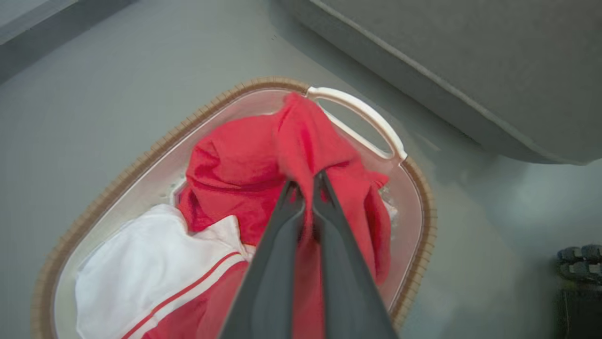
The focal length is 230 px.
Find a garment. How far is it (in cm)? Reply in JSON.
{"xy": [153, 270], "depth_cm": 18.6}
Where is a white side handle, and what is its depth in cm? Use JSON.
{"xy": [331, 94], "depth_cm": 21.6}
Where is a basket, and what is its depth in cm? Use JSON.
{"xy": [147, 185], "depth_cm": 20.2}
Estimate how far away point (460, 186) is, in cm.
37.5
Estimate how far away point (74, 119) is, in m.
0.342
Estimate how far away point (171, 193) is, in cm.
22.7
